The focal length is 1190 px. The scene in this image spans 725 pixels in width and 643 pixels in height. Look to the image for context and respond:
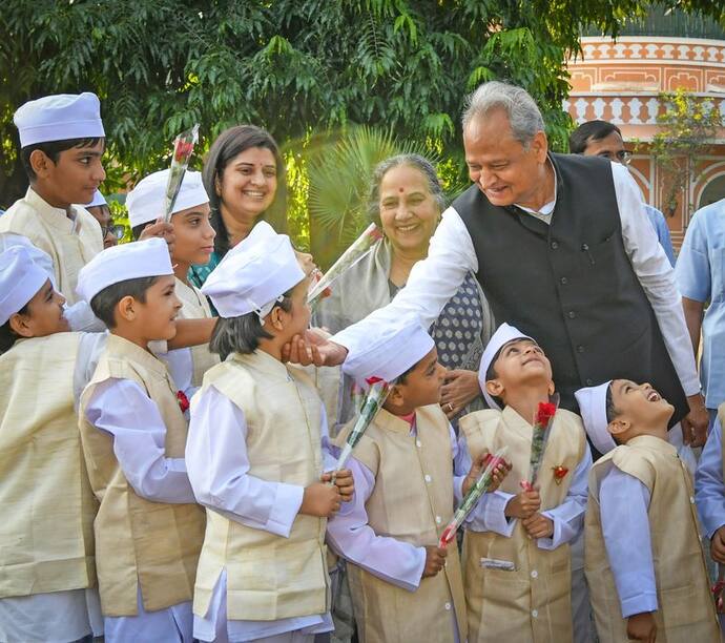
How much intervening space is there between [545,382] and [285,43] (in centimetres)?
612

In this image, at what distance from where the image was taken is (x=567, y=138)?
36.3ft

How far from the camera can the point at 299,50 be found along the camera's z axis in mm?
10086

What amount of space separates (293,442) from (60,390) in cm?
83

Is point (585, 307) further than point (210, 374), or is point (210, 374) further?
point (585, 307)

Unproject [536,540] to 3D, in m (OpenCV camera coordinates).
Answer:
(0.61, 0.76, 4.14)

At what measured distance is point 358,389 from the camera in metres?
4.07

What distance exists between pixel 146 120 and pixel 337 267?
6425 mm

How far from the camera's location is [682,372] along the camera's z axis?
14.7 ft

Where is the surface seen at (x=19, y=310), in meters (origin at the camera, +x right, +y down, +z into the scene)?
(-1.12, -0.04, 3.90)

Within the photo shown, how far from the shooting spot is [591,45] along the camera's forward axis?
26266 mm

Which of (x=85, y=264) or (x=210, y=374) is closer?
(x=210, y=374)

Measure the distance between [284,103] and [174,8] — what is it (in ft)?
4.30

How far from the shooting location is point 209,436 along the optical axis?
3.48 metres

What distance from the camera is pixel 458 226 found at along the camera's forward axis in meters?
4.52

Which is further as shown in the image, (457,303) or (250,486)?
(457,303)

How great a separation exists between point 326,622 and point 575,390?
138cm

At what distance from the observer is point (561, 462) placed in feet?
13.9

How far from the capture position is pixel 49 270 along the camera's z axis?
4.11 m

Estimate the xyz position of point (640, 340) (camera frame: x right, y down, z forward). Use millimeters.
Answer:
(1024, 72, 4379)

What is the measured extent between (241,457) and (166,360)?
86cm
